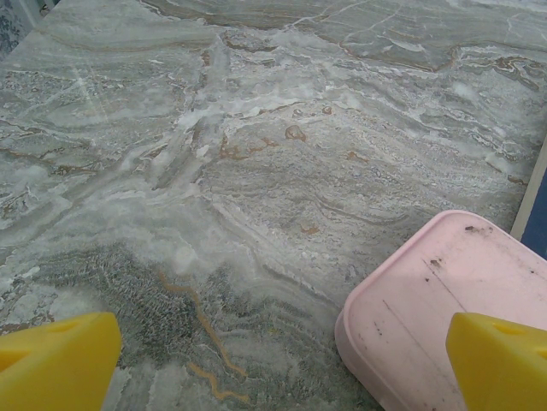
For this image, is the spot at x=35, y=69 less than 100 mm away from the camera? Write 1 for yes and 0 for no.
0
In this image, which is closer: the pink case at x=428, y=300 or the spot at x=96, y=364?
spot at x=96, y=364
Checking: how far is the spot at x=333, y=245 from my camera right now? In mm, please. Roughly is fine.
173
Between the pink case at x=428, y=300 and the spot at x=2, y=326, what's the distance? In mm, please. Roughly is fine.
179
